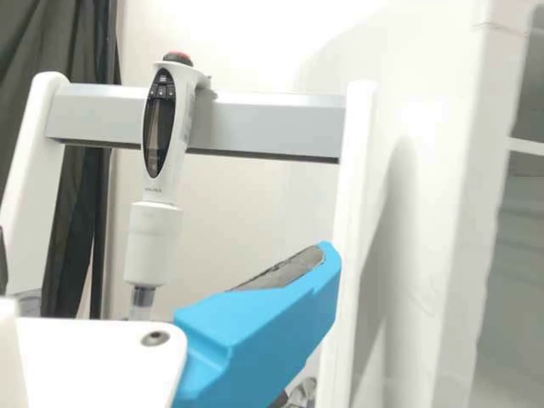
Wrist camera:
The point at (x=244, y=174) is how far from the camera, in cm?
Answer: 111
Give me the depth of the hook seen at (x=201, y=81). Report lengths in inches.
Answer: 11
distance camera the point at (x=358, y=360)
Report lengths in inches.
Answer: 13
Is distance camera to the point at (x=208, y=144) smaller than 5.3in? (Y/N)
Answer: N
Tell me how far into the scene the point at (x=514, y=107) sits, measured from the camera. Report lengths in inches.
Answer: 10
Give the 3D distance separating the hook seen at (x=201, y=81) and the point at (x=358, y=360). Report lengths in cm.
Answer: 28
